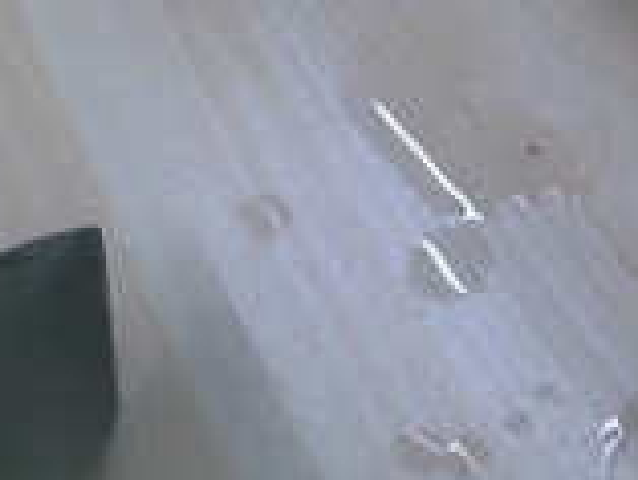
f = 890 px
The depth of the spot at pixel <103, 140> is 12.4 cm.
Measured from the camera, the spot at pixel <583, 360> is 10.4 cm away.
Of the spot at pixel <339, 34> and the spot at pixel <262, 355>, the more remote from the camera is the spot at pixel <339, 34>.
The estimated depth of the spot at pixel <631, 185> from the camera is 11.5 cm.
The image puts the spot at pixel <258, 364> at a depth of 10.7 cm.
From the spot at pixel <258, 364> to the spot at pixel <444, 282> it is 2.5 cm.
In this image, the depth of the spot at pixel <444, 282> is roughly 11.0 cm.
